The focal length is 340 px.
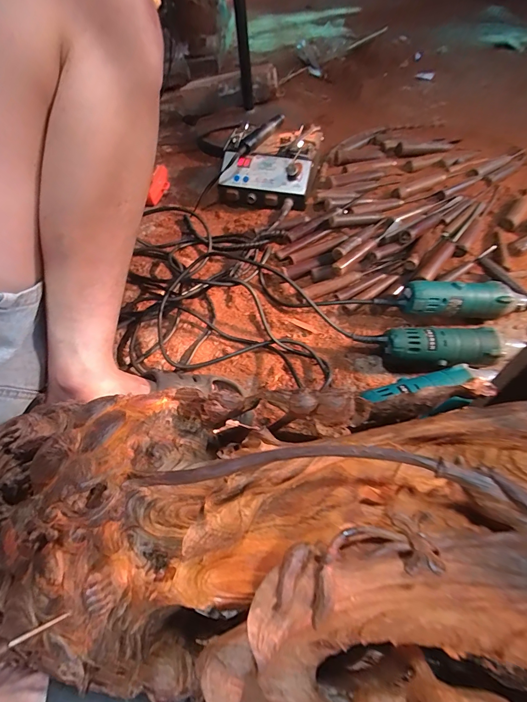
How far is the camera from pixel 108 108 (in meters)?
0.260

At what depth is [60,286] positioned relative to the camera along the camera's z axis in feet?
1.063

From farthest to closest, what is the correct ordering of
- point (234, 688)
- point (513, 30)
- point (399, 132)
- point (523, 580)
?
point (513, 30)
point (399, 132)
point (234, 688)
point (523, 580)

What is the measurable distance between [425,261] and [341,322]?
18.2cm

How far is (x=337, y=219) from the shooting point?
0.632 meters

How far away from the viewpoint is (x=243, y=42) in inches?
26.79

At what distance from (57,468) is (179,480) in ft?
0.329

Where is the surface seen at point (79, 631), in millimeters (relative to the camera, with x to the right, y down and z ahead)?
(-109, 165, 201)

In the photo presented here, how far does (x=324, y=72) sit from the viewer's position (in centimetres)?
101.9

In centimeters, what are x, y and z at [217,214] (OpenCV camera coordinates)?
(-9.4, -28.1, 70.2)

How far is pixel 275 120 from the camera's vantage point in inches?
26.77

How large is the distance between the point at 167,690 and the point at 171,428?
166 millimetres

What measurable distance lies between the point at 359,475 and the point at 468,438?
0.216 feet

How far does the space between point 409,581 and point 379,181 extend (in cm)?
75.3

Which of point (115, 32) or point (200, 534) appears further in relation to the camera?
point (115, 32)

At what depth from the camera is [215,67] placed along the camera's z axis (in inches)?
41.08

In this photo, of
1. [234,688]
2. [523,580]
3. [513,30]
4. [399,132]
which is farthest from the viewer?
[513,30]

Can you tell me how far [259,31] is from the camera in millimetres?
1365

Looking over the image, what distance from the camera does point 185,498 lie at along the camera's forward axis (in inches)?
9.84

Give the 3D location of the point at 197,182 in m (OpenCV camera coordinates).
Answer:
(-0.149, -0.381, 0.770)

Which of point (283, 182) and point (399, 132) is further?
point (399, 132)

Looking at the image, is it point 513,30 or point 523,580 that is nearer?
point 523,580

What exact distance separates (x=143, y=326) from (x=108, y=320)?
187 mm
